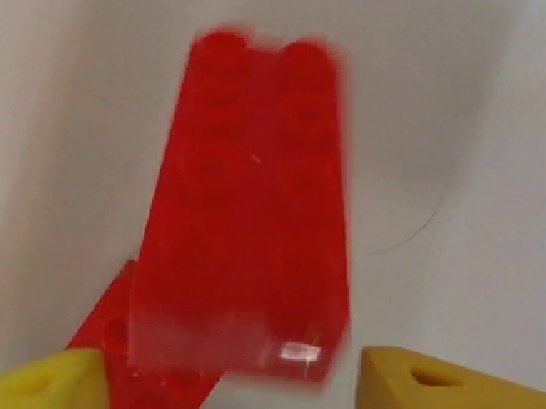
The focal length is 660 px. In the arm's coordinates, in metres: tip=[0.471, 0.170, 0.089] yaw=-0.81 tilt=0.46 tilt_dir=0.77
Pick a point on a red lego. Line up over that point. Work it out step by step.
Red lego: at (152, 403)
Going straight down, the gripper lands at: (231, 281)
Gap right in the image ≈ -0.017 m
Gap up in the image ≈ -0.022 m
Image right, in the arm's axes = (cos(yaw), sin(yaw)) = (cos(-0.81), sin(-0.81)) = (0.689, -0.724)
Image up, in the arm's axes = (-sin(yaw), cos(yaw)) = (0.724, 0.689)
Move = gap right × image right + gap up × image up = -0.017 × (0.689, -0.724) + (-0.022) × (0.724, 0.689) = (-0.028, -0.003) m
Goal = tip + move = (0.471, 0.170) + (-0.028, -0.003) = (0.443, 0.167) m
Distance to move = √((-0.028)² + (-0.003)²) = 0.028 m
Already lined up (within 0.02 m)? 0.028 ≥ 0.02, so no
